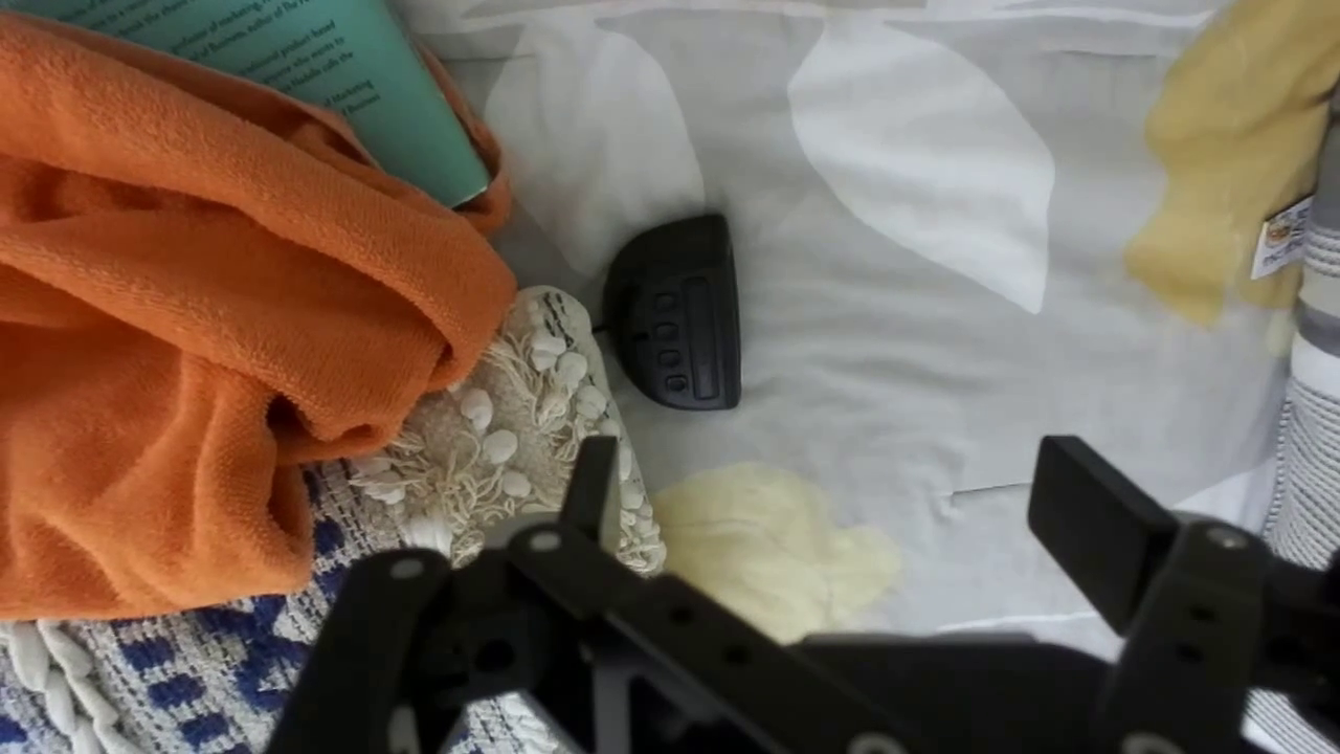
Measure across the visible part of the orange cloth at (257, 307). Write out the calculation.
True span: about 17.9 cm
Opposite edges: (257, 86), (257, 593)
Span in pixels = 593 - 86 = 507 px
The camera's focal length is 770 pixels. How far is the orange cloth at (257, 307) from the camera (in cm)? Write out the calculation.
Depth = focal length * true span / span in pixels = 770 * 17.9 / 507 = 27.2 cm
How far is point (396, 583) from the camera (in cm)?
10.3
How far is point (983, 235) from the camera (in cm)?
40.4
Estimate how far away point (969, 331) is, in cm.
43.6
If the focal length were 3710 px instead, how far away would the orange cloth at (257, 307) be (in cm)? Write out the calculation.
Depth = focal length * true span / span in pixels = 3710 * 17.9 / 507 = 131.0 cm
